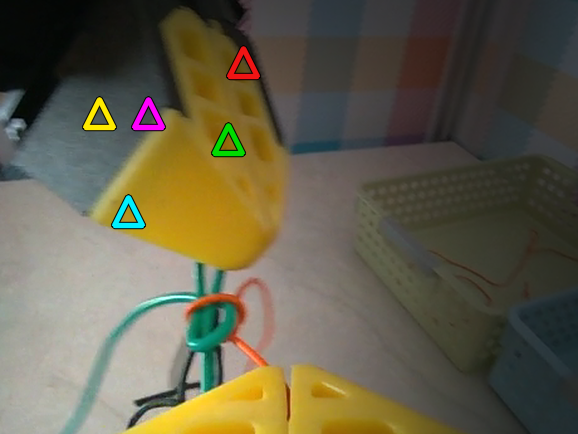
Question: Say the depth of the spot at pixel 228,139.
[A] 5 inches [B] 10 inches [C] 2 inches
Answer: A

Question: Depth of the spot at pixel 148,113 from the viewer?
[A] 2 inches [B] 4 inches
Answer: B

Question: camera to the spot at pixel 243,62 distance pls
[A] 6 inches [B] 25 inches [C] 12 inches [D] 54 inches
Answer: A

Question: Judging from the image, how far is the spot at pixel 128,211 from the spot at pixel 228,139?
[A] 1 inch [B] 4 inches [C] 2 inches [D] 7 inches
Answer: A

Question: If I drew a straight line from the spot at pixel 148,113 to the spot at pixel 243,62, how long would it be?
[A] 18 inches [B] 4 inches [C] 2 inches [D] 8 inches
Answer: C

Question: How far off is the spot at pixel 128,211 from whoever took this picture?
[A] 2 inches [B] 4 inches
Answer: B

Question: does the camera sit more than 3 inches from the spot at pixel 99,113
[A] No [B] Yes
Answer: B

